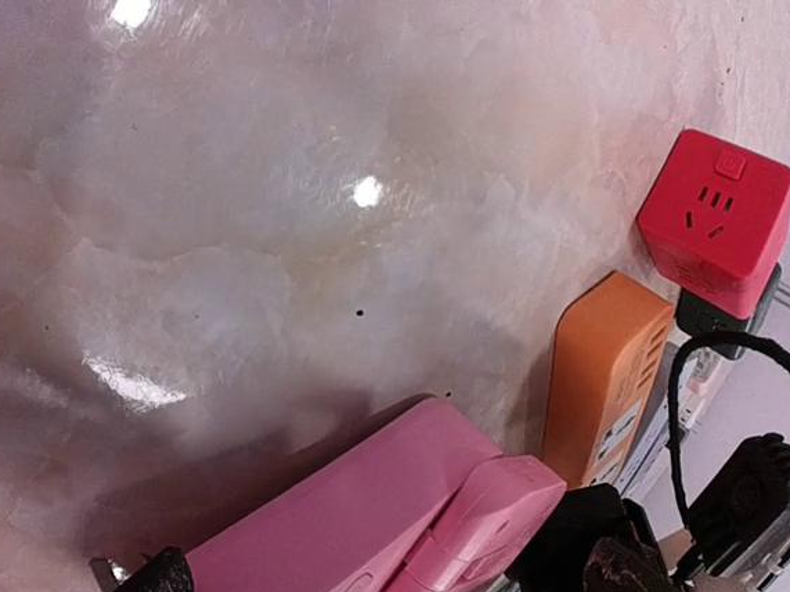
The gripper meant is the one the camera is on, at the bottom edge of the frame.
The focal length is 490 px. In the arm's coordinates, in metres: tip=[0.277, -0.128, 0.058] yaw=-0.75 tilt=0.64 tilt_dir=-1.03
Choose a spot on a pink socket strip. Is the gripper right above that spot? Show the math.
Pink socket strip: pixel (313, 560)
Where the gripper would land: (274, 430)
Gap right in the image ≈ -0.008 m, after correcting for the viewing angle (in raw pixels, the point is right of the landing spot)
Gap up in the image ≈ -0.017 m
Image right, in the arm's axes = (cos(yaw), sin(yaw)) = (cos(-0.75), sin(-0.75)) = (0.732, -0.682)
Image up, in the arm's axes = (-sin(yaw), cos(yaw)) = (0.682, 0.732)
Move = gap right · image right + gap up · image up = -0.008 · (0.732, -0.682) + (-0.017) · (0.682, 0.732) = (-0.017, -0.007) m
Target = tip + move = (0.277, -0.128) + (-0.017, -0.007) = (0.260, -0.135) m
Length of the move = √((-0.017)² + (-0.007)²) = 0.018 m
Lined up (within 0.02 m)? 0.018 < 0.02, so yes
